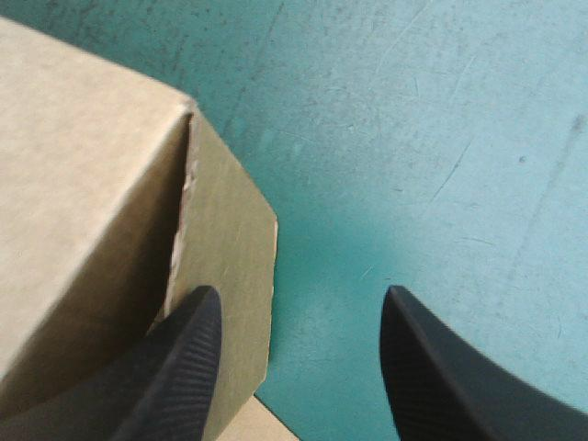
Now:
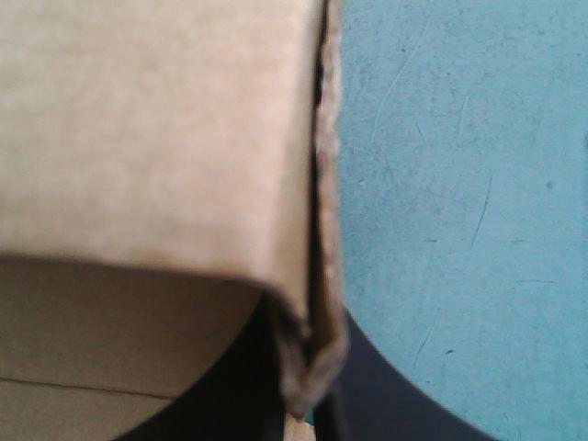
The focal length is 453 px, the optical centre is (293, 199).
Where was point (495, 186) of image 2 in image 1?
[470, 151]
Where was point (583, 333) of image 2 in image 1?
[503, 289]
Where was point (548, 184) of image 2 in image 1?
[521, 158]
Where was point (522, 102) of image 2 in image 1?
[526, 70]
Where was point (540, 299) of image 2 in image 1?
[476, 255]
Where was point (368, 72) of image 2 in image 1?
[384, 15]
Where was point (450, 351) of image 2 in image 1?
[387, 278]
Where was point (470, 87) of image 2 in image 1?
[479, 47]
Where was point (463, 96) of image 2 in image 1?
[469, 56]
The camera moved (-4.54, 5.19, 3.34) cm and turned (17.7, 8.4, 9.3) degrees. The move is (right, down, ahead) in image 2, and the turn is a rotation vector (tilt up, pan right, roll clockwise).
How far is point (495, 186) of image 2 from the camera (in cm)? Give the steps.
In image 1: (470, 151)
Lens distortion: small
Without the rotation = (470, 151) rotated by (-17.7, -8.4, -9.3) degrees = (399, 269)
Disparity in x = 399 - 495 = -96 px
Pixels from centre = 399 - 293 = 106 px
Depth = (focal length * move right - pixels from centre * move ahead) / disparity = (453 * (-4.54) - 106 * 3.34) / (-96) = (-2056.62 - 354.04) / (-96) = -2410.66 / (-96) = 25.1 cm
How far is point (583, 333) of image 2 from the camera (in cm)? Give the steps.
In image 1: (503, 289)
Lens distortion: small
Without the rotation = (503, 289) rotated by (-17.7, -8.4, -9.3) degrees = (467, 405)
Disparity in x = 467 - 583 = -116 px
Pixels from centre = 467 - 293 = 174 px
Depth = (focal length * move right - pixels from centre * move ahead) / disparity = (453 * (-4.54) - 174 * 3.34) / (-116) = (-2056.62 - 581.16) / (-116) = -2637.78 / (-116) = 22.7 cm
